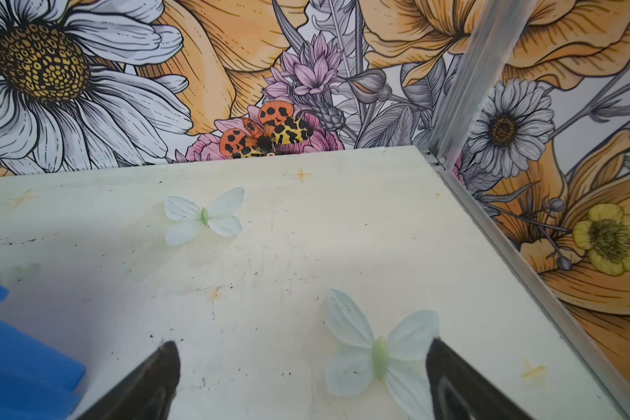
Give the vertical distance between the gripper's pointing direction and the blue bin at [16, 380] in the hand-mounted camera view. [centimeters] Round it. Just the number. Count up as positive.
-6
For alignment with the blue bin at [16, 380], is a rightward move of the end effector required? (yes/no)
no
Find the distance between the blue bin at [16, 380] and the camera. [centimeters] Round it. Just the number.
15
